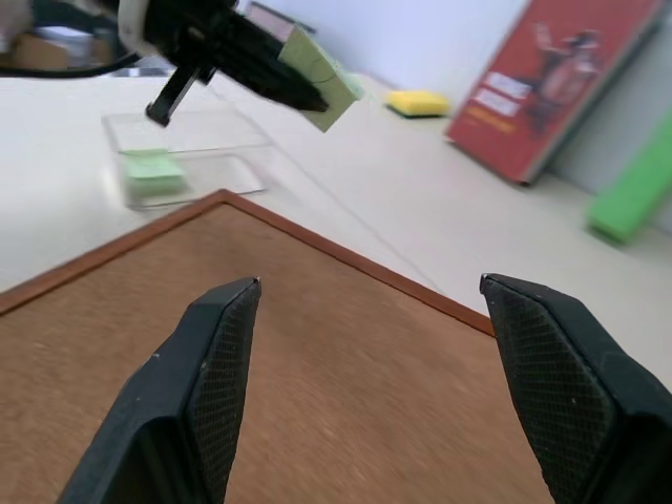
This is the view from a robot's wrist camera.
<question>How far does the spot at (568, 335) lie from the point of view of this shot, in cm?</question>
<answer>6.9 centimetres or so.</answer>
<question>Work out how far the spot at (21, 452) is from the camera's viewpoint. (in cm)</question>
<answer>About 18.9 centimetres from the camera.</answer>
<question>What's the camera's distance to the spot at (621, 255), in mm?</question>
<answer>Close to 474 millimetres.</answer>
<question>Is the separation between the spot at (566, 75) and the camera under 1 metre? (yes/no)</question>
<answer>yes</answer>
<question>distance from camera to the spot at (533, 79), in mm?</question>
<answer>It's 553 millimetres away.</answer>
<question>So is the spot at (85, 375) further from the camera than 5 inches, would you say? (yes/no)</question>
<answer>yes</answer>
